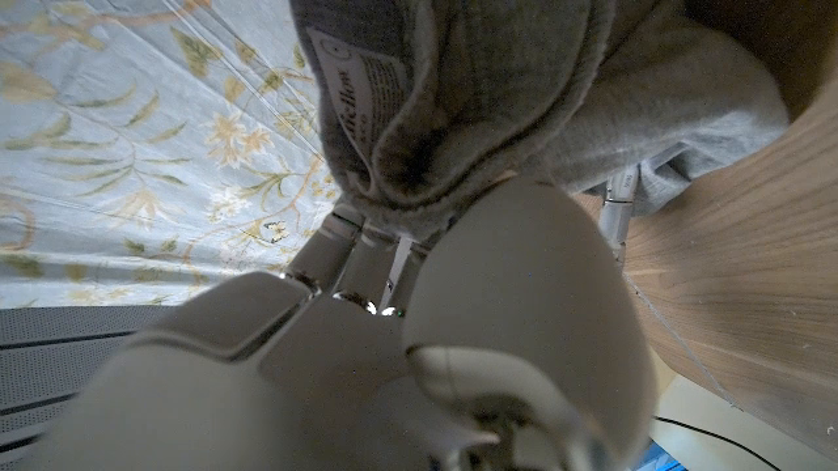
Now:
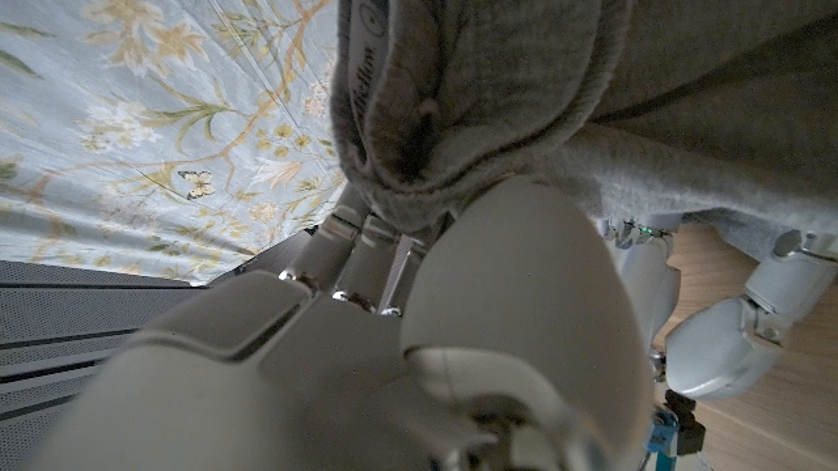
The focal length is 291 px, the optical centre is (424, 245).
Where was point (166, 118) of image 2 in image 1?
[253, 190]
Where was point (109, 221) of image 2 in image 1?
[226, 268]
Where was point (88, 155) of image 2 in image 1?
[211, 225]
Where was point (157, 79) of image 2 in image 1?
[246, 167]
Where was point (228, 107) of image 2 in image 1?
[290, 172]
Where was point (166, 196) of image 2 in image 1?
[258, 244]
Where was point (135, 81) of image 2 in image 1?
[234, 172]
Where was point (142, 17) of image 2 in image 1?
[235, 133]
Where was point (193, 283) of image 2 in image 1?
hidden
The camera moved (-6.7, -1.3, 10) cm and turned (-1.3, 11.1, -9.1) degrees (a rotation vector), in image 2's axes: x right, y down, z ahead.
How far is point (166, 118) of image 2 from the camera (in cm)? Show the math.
In image 1: (253, 190)
Lens distortion: small, but non-square pixels can throw off triangulation
Depth ≈ 40.3 cm
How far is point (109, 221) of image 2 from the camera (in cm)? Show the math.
In image 1: (226, 268)
Lens distortion: small
Without the rotation = (226, 268) rotated by (1.3, -11.1, 9.1) degrees = (129, 223)
Disparity in x = 129 − 109 = 20 px
Pixels from centre = 129 − 424 = -295 px
Depth = (focal length × move right − pixels from centre × move ahead) / disparity = (291 × (-6.7) − (-295) × 10) / 20 = (-1949.7 − (-2950)) / 20 = 1000.3 / 20 = 50.0 cm
